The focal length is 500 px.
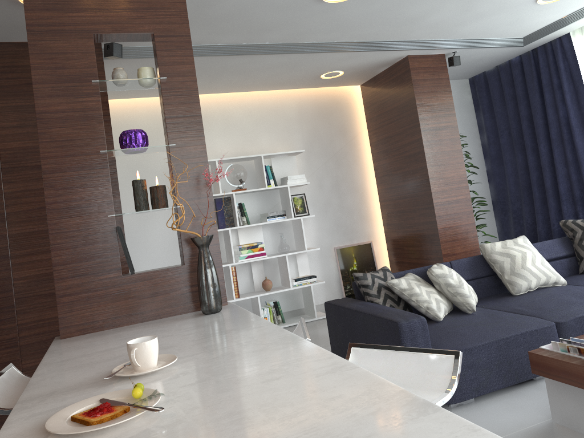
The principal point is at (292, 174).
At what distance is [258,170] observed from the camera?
550cm

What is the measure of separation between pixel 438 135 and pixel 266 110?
192 centimetres

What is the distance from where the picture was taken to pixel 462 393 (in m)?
2.64

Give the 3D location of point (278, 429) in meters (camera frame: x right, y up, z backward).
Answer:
(-0.02, -0.46, -0.90)

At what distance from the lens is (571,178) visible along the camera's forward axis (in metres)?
5.34

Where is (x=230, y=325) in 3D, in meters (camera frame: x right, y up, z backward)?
(-0.23, -0.57, -1.89)

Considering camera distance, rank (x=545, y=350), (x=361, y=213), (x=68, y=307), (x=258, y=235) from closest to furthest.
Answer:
(x=68, y=307) < (x=545, y=350) < (x=258, y=235) < (x=361, y=213)

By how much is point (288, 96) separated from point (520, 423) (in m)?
4.20

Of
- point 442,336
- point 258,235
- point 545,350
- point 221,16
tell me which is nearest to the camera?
point 545,350

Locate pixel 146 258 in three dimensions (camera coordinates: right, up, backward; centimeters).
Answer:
(-148, -85, -511)

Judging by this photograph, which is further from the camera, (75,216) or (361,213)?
(361,213)

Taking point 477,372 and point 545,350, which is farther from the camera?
point 477,372

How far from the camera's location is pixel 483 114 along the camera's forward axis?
21.0ft

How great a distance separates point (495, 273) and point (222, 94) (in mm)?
3331

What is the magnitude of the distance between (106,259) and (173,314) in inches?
15.3

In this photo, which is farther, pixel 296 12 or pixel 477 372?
pixel 296 12

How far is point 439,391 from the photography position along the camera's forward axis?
129 centimetres

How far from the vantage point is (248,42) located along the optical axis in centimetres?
405

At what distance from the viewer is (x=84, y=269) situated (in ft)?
7.20

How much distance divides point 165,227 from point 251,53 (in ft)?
6.75

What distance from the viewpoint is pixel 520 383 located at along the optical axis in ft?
9.37

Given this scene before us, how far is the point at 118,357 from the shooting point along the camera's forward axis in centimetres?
164

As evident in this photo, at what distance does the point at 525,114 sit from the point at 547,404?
4010 millimetres
